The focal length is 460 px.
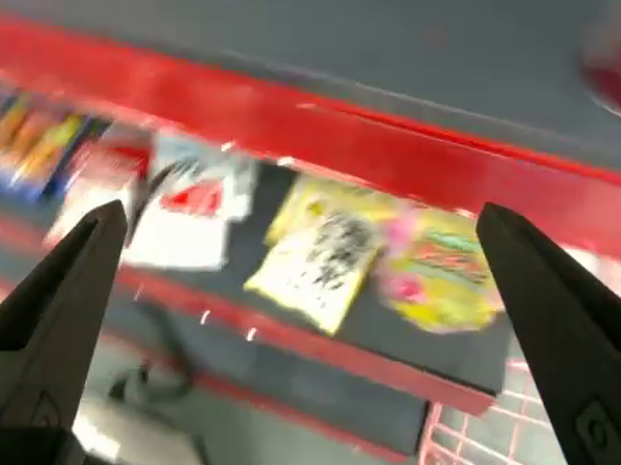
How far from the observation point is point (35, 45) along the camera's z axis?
0.804ft

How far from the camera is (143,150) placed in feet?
2.25

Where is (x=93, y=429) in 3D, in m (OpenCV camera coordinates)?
(-0.405, 0.367, 0.822)

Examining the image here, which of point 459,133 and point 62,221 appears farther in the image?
point 62,221

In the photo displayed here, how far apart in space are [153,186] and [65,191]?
0.14 meters

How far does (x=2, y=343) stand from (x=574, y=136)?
0.23m

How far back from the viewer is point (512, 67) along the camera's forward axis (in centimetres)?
23.3

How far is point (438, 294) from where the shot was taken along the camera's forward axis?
0.55m

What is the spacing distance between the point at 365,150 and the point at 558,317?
15.2 centimetres

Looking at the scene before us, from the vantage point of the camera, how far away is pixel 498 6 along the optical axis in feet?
0.85

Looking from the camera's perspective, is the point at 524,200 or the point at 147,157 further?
the point at 147,157

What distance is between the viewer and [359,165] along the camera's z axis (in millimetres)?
238

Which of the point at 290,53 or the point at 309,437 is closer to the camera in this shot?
the point at 290,53

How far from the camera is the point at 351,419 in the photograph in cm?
93.1

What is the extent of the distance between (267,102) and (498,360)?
49.3 cm

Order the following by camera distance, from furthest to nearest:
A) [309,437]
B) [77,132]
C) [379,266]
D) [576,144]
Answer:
[309,437], [77,132], [379,266], [576,144]

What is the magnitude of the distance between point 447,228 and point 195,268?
1.101 feet

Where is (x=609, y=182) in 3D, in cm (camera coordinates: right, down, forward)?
(13.0, -2.2, 21.8)

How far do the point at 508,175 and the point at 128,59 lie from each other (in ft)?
0.66

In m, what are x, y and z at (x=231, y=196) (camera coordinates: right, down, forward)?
(-0.114, -0.051, 0.652)

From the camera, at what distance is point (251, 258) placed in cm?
64.4

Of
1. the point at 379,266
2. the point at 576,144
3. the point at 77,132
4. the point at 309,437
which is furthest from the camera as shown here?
the point at 309,437

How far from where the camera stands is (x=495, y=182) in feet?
0.75
